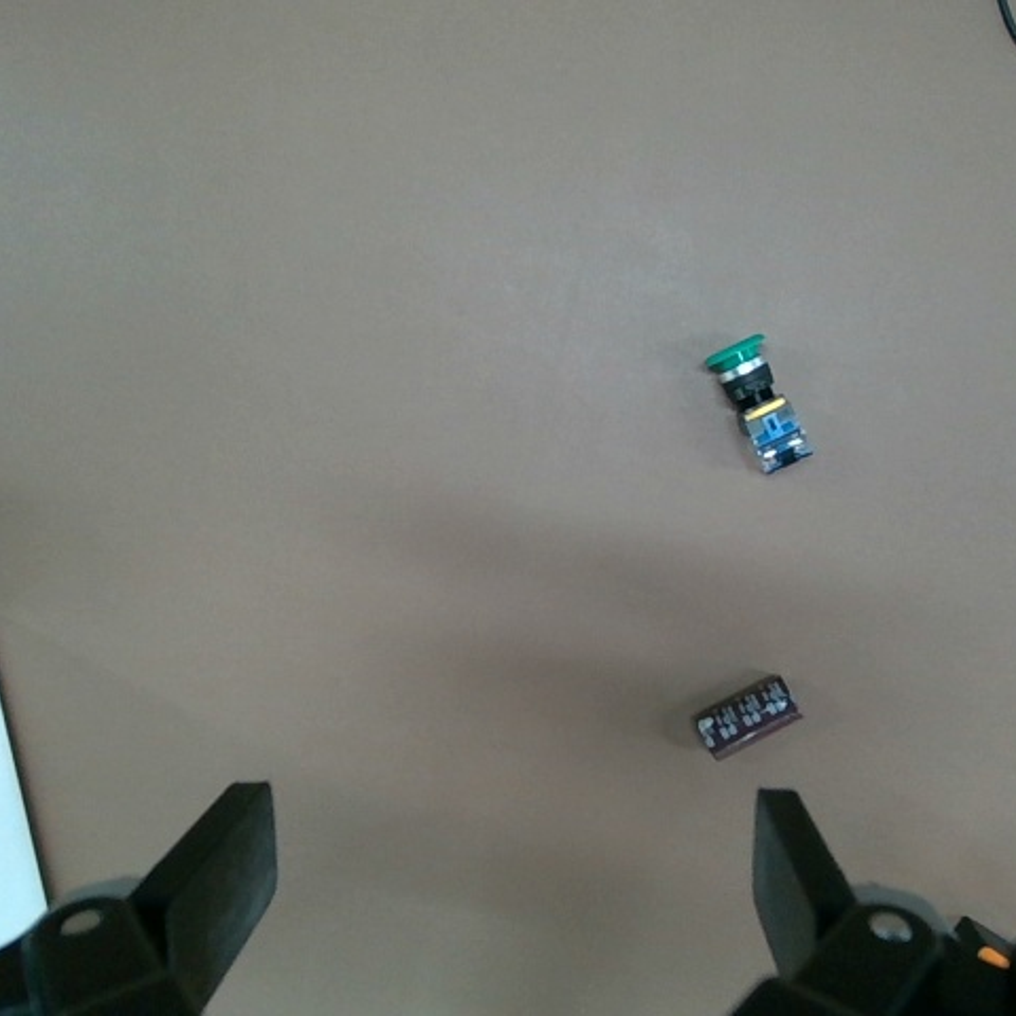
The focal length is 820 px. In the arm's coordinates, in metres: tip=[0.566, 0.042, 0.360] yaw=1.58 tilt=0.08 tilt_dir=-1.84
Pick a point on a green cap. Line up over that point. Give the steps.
Green cap: pixel (744, 350)
Where the gripper would land: (599, 551)
Gap right in the picture ≈ 0.087 m
Gap up in the picture ≈ 0.122 m
Picture right, in the arm's axes = (cos(yaw), sin(yaw)) = (cos(1.58), sin(1.58)) = (-0.009, 1.000)
Picture up, in the arm's axes = (-sin(yaw), cos(yaw)) = (-1.000, -0.009)
Move = gap right × picture right + gap up × picture up = 0.087 × (-0.009, 1.000) + 0.122 × (-1.000, -0.009) = (-0.123, 0.086) m
Goal = tip + move = (0.566, 0.042) + (-0.123, 0.086) = (0.443, 0.128) m
Length of the move = √((-0.123)² + 0.086²) = 0.150 m
Lined up before moving (within 0.02 m)? 0.150 ≥ 0.02, so no
